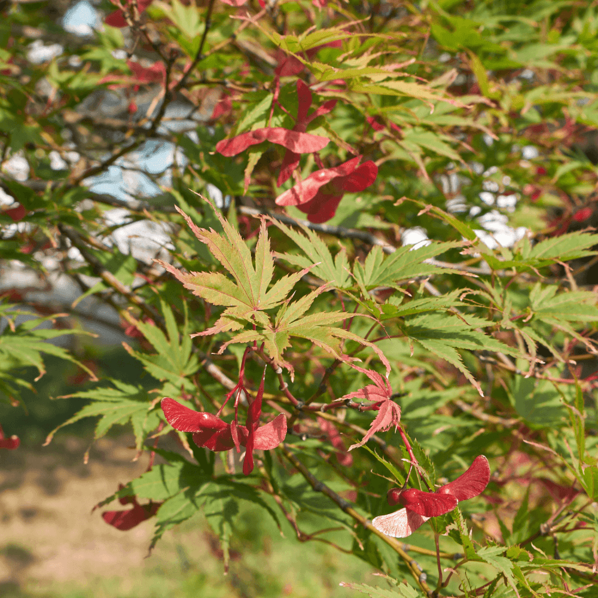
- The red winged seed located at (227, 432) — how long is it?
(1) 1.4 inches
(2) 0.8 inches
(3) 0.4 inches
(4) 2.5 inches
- 1
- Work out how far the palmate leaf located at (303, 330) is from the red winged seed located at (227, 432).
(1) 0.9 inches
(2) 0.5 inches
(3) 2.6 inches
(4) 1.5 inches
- 4
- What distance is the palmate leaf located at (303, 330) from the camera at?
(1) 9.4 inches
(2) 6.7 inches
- 2
